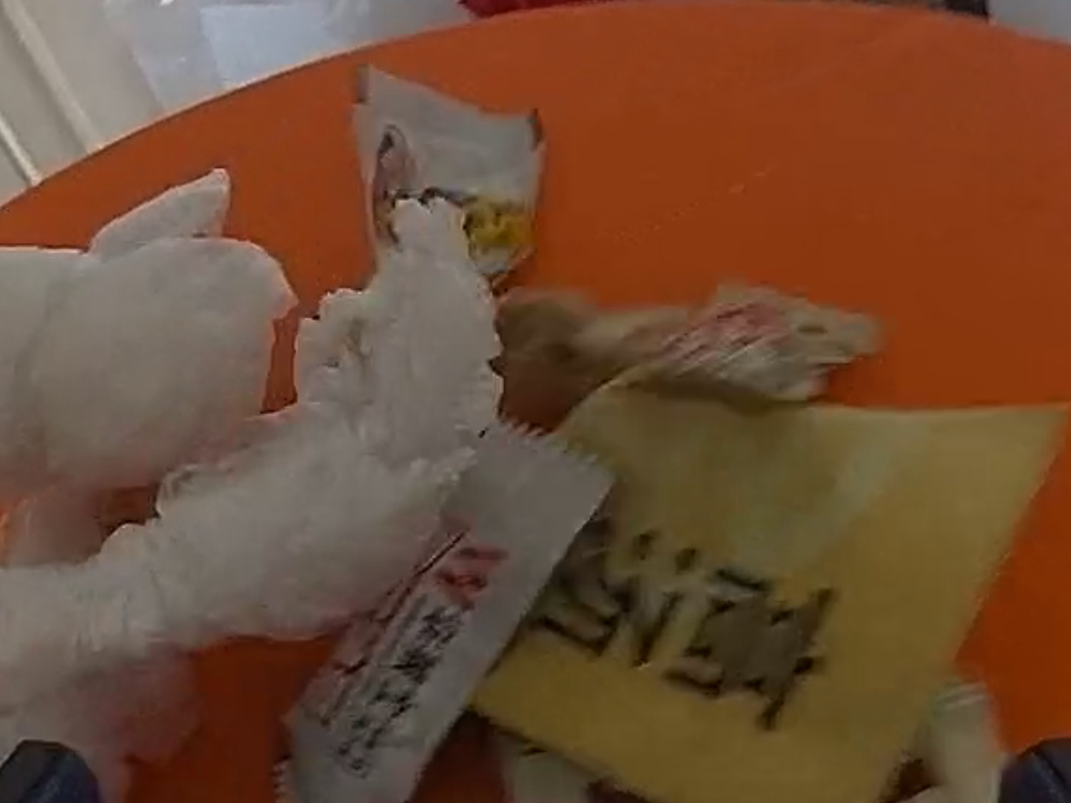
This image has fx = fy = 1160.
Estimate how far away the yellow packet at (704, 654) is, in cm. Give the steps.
Actual size: about 6.4 cm
Edges: (639, 792), (825, 404)
Apparent size = sqrt((825 - 639)^2 + (792 - 404)^2) = 430 px
Distance from the camera = focal length * actual size / apparent size = 1160 * 6.4 / 430 = 17.3 cm
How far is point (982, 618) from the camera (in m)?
0.18
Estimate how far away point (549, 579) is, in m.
0.18
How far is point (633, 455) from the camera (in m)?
0.18
